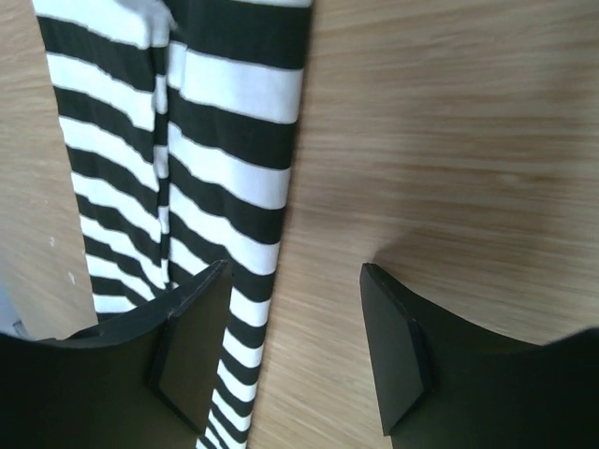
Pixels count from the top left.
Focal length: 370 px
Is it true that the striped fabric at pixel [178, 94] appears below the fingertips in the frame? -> No.
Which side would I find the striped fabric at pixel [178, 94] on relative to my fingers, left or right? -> Left.
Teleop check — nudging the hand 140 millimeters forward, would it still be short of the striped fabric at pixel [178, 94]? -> No.
